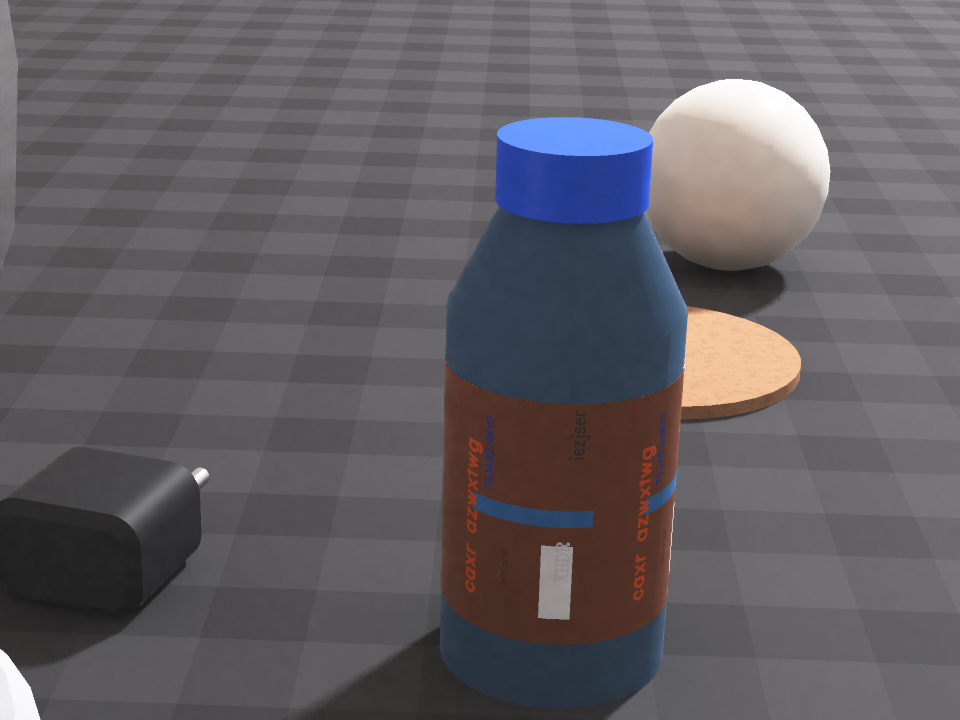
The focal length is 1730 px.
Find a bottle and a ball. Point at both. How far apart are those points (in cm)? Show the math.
Bottle: pixel (561, 425), depth ≈ 32.9 cm
Ball: pixel (736, 175), depth ≈ 57.7 cm
Gap across the image ≈ 10.2 cm
Depth gap = 57.7 - 32.9 = 24.8 cm
Total distance = √(gap across the image² + depth gap²) = √(10.2² + 24.8²) = 26.8 cm
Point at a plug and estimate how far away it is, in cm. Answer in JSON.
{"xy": [99, 529], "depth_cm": 37.3}
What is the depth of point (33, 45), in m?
0.95
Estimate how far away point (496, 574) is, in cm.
34.5
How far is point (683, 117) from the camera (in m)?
0.59
